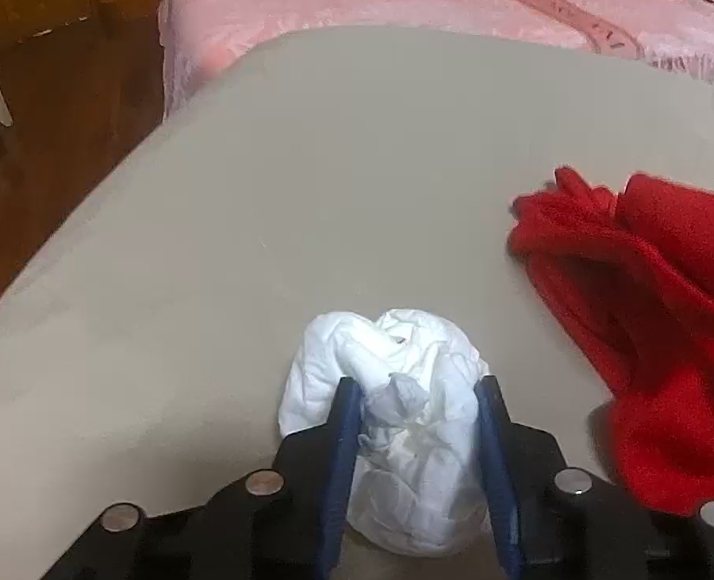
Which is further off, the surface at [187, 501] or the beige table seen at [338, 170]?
The beige table seen at [338, 170] is more distant.
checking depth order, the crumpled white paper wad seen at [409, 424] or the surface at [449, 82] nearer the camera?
Closer: the crumpled white paper wad seen at [409, 424]
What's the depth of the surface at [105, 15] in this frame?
Approximately 249.5 cm.
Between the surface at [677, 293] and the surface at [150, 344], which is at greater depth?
The surface at [150, 344] is further away.
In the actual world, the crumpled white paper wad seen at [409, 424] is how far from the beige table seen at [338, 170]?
About 16.7 cm, straight-line.
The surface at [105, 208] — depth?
Around 23.3 cm.
